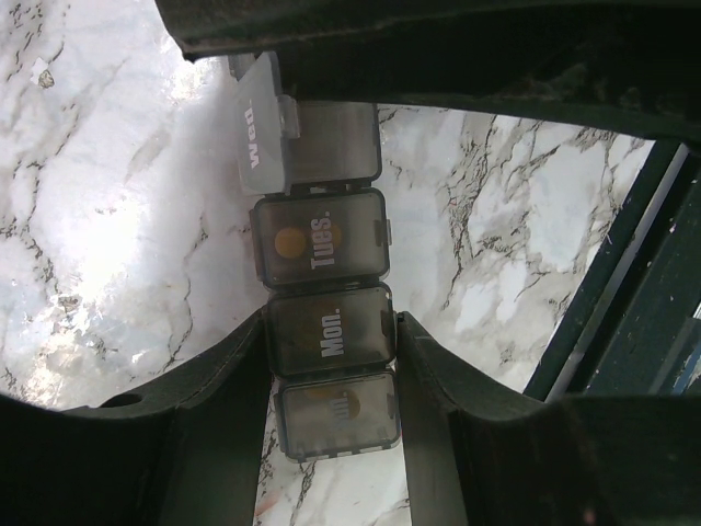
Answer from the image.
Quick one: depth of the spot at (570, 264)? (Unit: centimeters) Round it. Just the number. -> 19
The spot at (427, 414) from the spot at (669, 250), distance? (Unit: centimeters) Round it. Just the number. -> 20
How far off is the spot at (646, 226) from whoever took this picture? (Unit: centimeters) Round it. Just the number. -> 21
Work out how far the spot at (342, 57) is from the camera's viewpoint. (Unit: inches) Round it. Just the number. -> 3
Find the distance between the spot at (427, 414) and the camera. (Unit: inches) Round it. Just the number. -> 3
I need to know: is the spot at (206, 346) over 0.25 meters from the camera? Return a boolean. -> False
